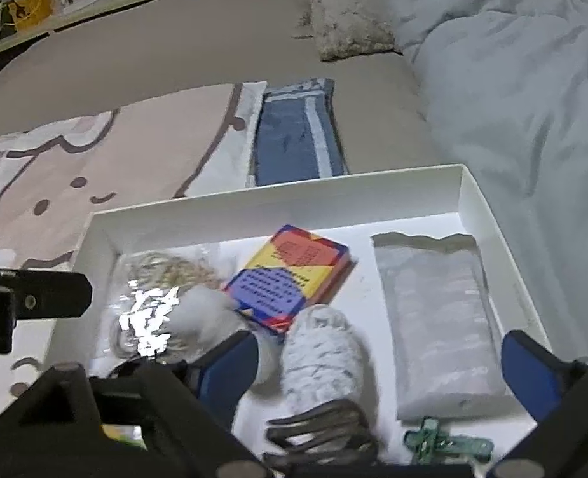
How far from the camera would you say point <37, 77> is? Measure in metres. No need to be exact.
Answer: Around 0.81 metres.
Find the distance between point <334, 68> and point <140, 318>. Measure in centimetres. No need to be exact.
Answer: Around 45 centimetres.
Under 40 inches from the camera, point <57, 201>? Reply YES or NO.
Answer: YES.
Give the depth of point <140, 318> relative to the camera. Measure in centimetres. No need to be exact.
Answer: Around 31 centimetres.
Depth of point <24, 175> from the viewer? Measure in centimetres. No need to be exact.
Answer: Around 54 centimetres.
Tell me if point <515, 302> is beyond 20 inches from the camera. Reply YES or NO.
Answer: NO.
